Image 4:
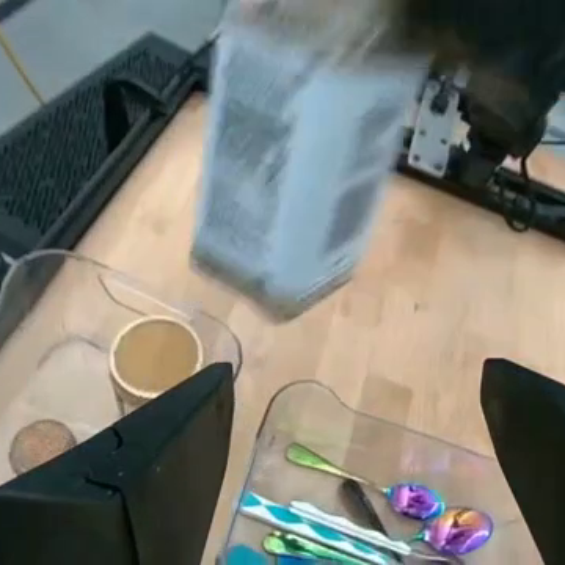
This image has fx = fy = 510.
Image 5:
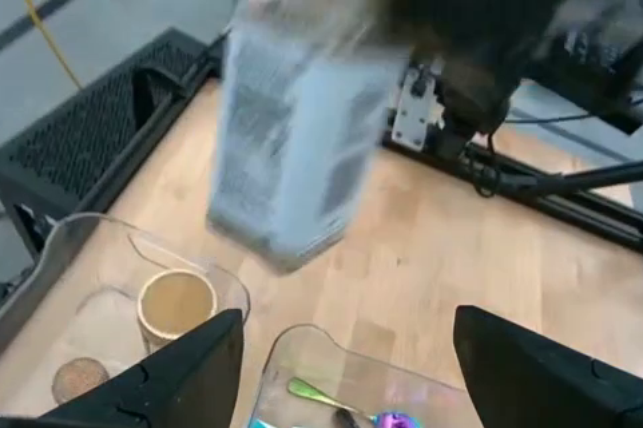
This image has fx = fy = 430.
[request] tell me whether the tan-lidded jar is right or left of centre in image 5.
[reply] Left
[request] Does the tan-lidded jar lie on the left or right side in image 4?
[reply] Left
